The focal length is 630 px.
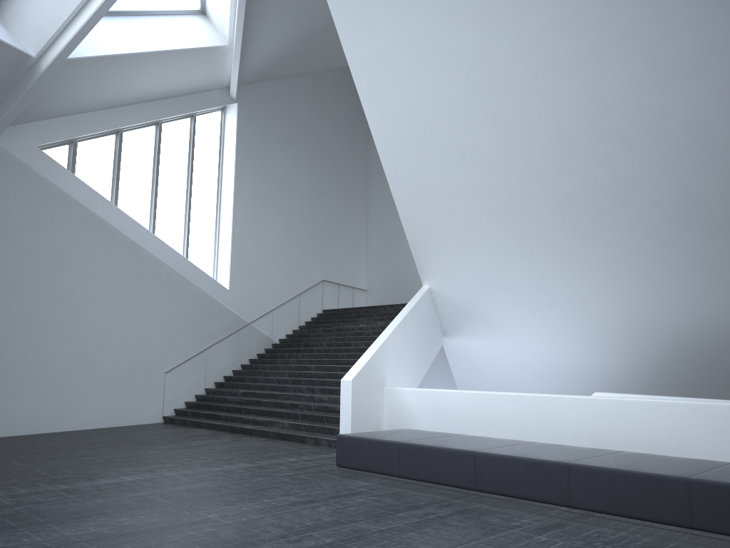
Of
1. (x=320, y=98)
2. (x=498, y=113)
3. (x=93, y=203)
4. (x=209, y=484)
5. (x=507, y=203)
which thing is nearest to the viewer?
(x=209, y=484)

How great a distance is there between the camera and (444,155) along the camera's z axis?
1295 cm

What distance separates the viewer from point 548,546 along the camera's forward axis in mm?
5431

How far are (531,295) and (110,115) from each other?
11.0 m

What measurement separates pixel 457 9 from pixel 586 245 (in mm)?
5102

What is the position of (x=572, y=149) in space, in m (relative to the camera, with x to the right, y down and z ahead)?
(3.54, -2.12, 10.78)

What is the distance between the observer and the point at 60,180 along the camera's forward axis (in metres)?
14.1

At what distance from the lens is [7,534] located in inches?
218

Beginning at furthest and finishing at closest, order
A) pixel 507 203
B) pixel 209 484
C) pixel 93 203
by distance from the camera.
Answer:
1. pixel 93 203
2. pixel 507 203
3. pixel 209 484

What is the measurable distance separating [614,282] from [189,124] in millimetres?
12647

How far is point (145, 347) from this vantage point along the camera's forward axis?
15.9 meters

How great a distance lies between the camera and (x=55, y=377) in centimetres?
1373

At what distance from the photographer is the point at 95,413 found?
14.5 meters

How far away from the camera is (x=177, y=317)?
1695 cm

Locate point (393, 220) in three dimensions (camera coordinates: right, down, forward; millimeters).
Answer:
(1149, -2167, 25790)

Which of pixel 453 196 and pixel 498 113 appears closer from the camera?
pixel 498 113

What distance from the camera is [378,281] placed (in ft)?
85.2

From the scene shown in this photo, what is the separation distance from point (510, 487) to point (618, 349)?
834cm

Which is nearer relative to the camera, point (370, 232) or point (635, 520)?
point (635, 520)

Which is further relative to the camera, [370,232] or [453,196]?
[370,232]

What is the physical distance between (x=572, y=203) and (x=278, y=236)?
38.1 feet

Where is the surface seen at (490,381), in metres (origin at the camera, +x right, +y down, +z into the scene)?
(3.81, 3.27, 19.25)

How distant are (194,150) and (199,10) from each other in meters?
3.98
